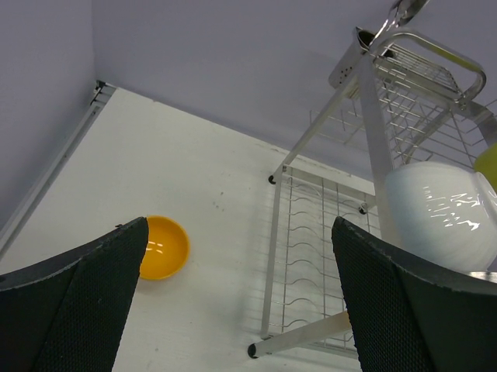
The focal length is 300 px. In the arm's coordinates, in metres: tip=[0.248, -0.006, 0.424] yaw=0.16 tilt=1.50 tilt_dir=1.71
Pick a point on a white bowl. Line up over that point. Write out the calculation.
White bowl: at (443, 204)
Spot straight below the gripper: (151, 361)
Error right in the image ≈ 0.174 m
Error up in the image ≈ 0.064 m
Image right, in the arm's axes = (cos(yaw), sin(yaw)) = (cos(0.16), sin(0.16)) = (0.987, 0.159)
Image up, in the arm's axes = (-sin(yaw), cos(yaw)) = (-0.159, 0.987)
Move = error right * image right + error up * image up = 0.174 * (0.987, 0.159) + 0.064 * (-0.159, 0.987) = (0.162, 0.091) m
New position = tip + move = (0.248, -0.006) + (0.162, 0.091) = (0.410, 0.085) m
Length of the move = sqrt(0.162^2 + 0.091^2) = 0.186 m
Lined up before the move (within 0.02 m)? 0.186 >= 0.02, so no
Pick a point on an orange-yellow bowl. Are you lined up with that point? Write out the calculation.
Orange-yellow bowl: at (168, 247)
Spot straight below the gripper: (151, 361)
Error right in the image ≈ -0.007 m, ignoring height (the point only appears right of the landing spot because of the viewpoint)
Error up in the image ≈ 0.171 m
Image right, in the arm's axes = (cos(yaw), sin(yaw)) = (cos(0.16), sin(0.16)) = (0.987, 0.159)
Image up, in the arm's axes = (-sin(yaw), cos(yaw)) = (-0.159, 0.987)
Move = error right * image right + error up * image up = -0.007 * (0.987, 0.159) + 0.171 * (-0.159, 0.987) = (-0.034, 0.168) m
New position = tip + move = (0.248, -0.006) + (-0.034, 0.168) = (0.214, 0.162) m
Length of the move = sqrt((-0.034)^2 + 0.168^2) = 0.171 m
Lined up (within 0.02 m)? 0.171 >= 0.02, so no
